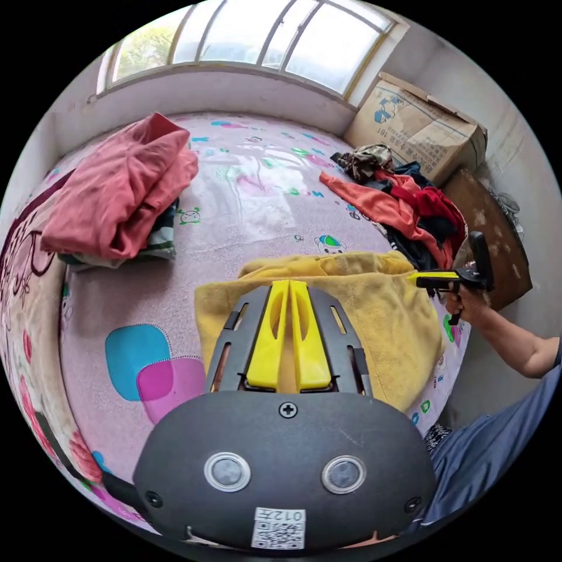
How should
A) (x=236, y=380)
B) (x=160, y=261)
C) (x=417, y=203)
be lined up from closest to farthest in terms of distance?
1. (x=236, y=380)
2. (x=160, y=261)
3. (x=417, y=203)

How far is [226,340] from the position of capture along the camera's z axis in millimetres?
77

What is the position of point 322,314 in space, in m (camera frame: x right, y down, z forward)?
(0.023, 0.017, 0.093)

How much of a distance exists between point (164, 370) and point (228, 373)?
0.225 metres

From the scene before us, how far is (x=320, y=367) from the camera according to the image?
6.6 cm

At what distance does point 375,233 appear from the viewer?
54.1cm

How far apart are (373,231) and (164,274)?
650 millimetres

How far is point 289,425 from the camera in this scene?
0.138 feet

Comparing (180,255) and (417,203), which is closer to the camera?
(180,255)

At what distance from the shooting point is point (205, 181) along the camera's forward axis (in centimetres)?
39.2

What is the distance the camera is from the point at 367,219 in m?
0.567

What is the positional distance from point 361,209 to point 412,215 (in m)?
0.245

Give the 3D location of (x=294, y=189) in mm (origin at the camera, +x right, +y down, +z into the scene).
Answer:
(41, -319, 495)

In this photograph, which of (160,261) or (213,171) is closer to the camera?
(160,261)

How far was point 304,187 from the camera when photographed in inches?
20.46

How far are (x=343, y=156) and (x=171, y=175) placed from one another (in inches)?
33.48

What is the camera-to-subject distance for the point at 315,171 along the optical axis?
0.623m

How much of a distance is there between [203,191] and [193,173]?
0.078 m

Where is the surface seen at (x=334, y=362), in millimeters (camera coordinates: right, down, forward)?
(24, 35, 68)

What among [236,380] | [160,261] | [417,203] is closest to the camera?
[236,380]

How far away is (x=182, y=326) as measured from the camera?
23.3 centimetres

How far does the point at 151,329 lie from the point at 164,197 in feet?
0.717

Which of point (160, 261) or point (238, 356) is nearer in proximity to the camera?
point (238, 356)
